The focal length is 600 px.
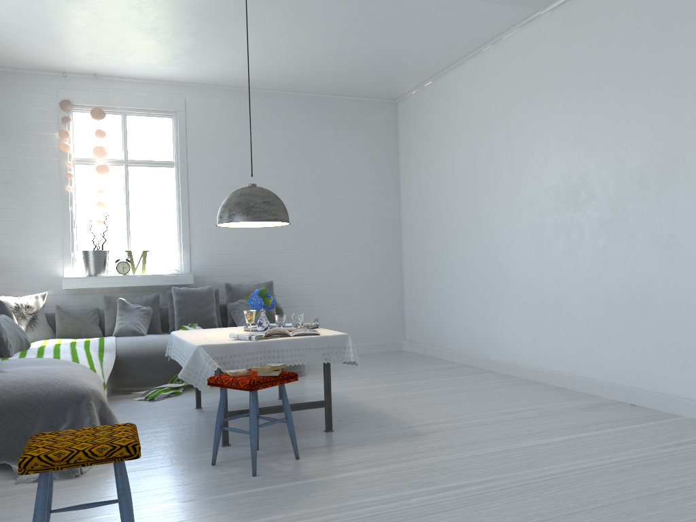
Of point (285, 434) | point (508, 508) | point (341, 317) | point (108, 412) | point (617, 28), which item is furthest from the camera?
point (341, 317)

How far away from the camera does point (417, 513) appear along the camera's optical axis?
2.92m

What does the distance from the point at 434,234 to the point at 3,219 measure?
5.24 metres

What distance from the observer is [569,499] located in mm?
3039

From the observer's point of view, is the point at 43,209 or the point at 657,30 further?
the point at 43,209

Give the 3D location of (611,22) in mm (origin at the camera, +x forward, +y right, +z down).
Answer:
(5134, 2244, -2123)

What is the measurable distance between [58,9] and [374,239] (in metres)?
4.83

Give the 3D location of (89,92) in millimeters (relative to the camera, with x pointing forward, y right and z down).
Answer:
(7341, -3150, -2182)

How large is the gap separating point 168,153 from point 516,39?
4.42 meters

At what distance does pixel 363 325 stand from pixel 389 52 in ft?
12.2

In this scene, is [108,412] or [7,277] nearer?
[108,412]

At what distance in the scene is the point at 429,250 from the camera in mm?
8123

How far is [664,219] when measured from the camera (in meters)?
4.71

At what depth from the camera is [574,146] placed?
18.3ft

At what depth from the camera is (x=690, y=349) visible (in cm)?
454

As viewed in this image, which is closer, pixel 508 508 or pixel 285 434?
pixel 508 508

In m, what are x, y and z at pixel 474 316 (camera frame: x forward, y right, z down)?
(7.20, 1.51, 0.53)

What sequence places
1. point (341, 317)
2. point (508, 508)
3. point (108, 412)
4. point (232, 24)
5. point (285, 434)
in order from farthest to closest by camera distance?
point (341, 317), point (232, 24), point (285, 434), point (108, 412), point (508, 508)

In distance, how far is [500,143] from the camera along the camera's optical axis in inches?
260

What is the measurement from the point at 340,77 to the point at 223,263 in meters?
2.85

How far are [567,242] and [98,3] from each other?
4.84m

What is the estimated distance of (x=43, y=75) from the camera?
717cm

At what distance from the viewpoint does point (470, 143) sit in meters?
7.16
